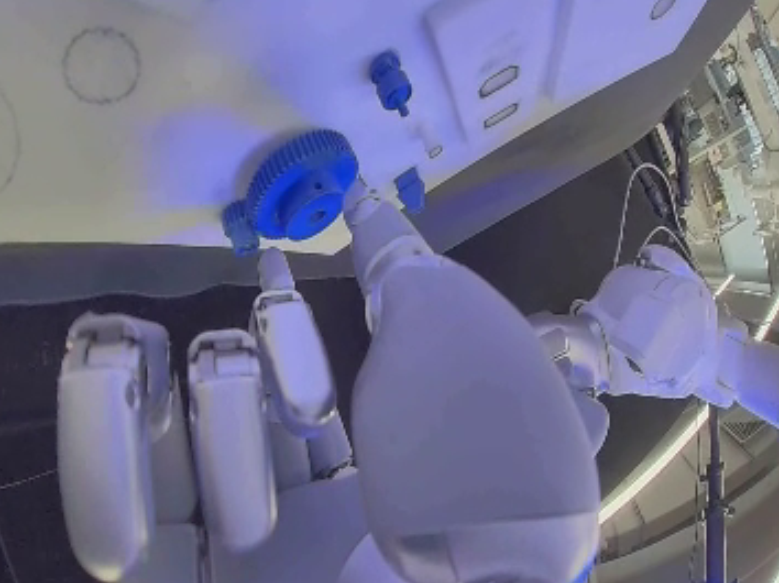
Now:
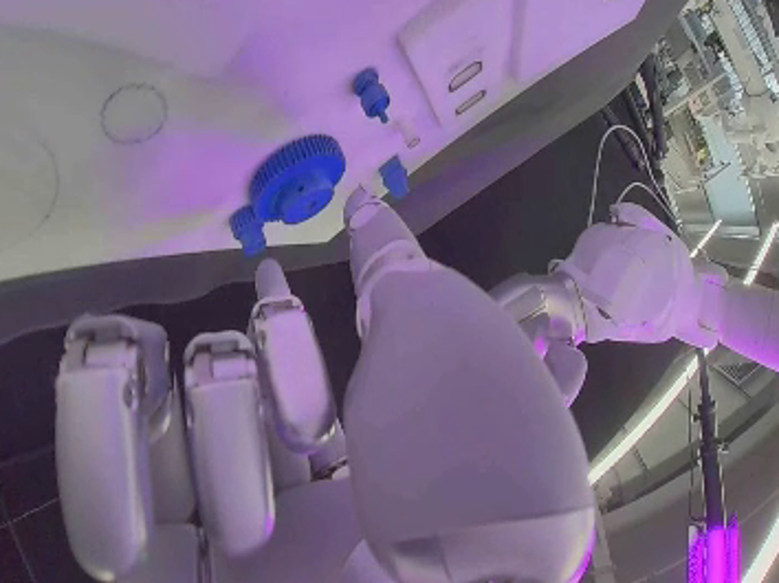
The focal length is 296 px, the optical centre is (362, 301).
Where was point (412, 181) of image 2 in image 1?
[430, 199]
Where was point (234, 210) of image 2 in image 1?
[225, 204]
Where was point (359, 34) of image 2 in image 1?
[379, 4]
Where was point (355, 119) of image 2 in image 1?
[370, 114]
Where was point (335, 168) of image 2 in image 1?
[345, 171]
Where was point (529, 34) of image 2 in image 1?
[572, 42]
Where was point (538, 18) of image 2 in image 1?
[583, 25]
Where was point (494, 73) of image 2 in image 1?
[529, 84]
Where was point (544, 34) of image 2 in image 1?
[588, 46]
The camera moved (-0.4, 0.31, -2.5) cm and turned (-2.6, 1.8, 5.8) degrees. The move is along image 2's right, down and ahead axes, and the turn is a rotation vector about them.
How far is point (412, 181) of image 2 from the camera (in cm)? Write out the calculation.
In image 1: (430, 199)
Lens distortion: too large to triangulate
Depth ~ 32.0 cm
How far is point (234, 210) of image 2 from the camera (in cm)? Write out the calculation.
In image 1: (225, 204)
Lens distortion: too large to triangulate
Depth ~ 17.1 cm
